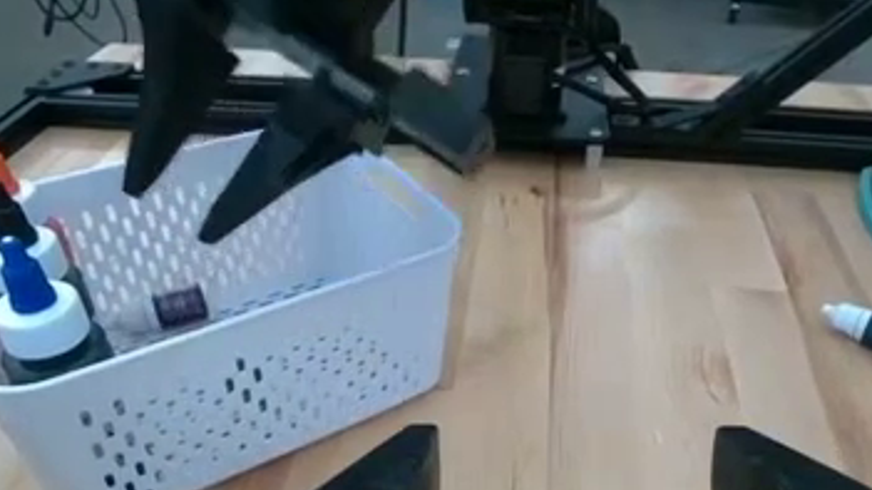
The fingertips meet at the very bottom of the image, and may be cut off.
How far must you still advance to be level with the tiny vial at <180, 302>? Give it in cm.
29.0
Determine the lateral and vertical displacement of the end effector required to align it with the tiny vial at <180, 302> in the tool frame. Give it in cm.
left 17.8, down 7.1
